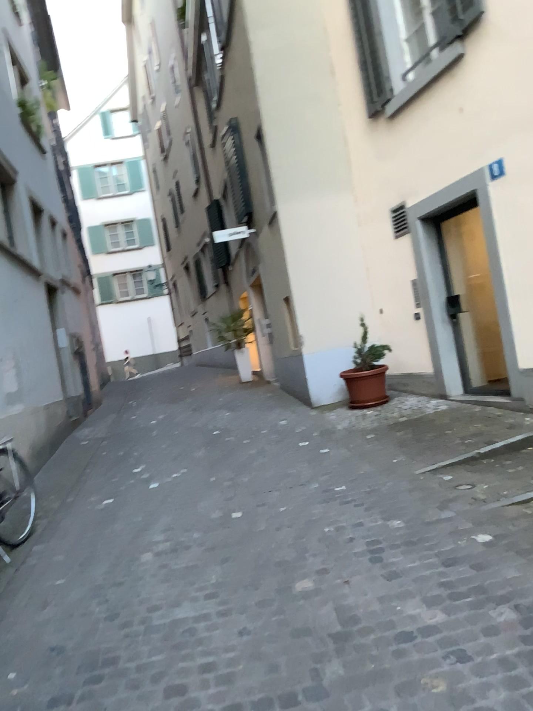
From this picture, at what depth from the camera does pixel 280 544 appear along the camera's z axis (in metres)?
3.47

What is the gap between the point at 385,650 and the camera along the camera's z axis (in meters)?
2.31

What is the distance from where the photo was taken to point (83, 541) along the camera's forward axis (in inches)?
155

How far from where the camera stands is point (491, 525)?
10.9 ft

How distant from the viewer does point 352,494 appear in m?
4.15

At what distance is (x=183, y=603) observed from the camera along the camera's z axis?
292 centimetres

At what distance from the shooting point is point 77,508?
15.3ft

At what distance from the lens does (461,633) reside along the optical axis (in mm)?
2354

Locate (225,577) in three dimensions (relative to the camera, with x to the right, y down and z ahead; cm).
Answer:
(-21, 122, 313)

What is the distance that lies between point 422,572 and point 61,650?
172 centimetres

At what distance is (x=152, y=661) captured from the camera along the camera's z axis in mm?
2459

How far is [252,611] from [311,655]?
47 centimetres

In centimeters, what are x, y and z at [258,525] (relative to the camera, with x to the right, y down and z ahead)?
(-5, 115, 383)

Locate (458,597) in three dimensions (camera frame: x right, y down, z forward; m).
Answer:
(0.85, 1.10, 2.62)
